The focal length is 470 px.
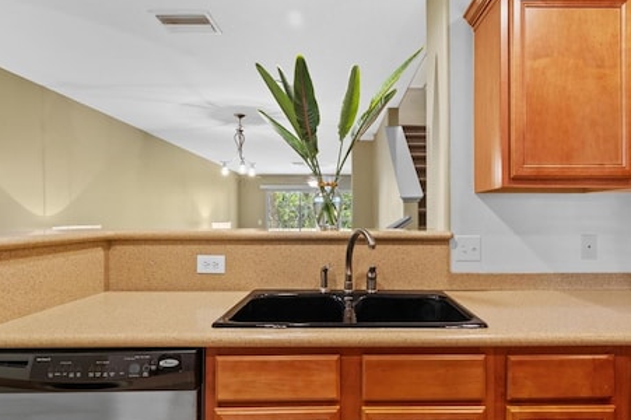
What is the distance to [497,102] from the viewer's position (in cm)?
167

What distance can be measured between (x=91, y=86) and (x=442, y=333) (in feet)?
12.8

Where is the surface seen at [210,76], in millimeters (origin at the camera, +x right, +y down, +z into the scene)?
(-816, -1048, 3808)

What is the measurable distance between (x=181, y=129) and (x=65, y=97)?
1625mm

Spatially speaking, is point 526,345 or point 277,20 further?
point 277,20

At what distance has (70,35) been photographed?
3067 millimetres

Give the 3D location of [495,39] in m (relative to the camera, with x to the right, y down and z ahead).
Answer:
(0.65, -0.61, 1.68)

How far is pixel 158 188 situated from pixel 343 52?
4.26 meters

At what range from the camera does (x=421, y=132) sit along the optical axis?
13.0 ft

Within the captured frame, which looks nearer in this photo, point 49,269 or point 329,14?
point 49,269

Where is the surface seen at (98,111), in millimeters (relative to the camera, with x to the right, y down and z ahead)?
(-2245, -1023, 5109)

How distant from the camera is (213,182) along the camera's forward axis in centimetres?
940

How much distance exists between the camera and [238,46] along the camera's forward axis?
10.4 ft

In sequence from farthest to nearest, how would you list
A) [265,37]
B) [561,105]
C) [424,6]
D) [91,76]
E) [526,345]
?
[91,76] > [265,37] > [424,6] > [561,105] > [526,345]

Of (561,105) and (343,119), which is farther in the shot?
(343,119)

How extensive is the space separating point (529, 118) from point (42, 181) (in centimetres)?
404

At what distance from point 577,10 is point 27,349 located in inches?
80.2

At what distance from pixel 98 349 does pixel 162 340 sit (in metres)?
0.19

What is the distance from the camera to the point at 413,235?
196 centimetres

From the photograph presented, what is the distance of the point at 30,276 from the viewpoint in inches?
64.5

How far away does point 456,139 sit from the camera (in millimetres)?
1993

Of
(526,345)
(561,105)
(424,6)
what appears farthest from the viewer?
(424,6)

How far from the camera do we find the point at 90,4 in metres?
2.65
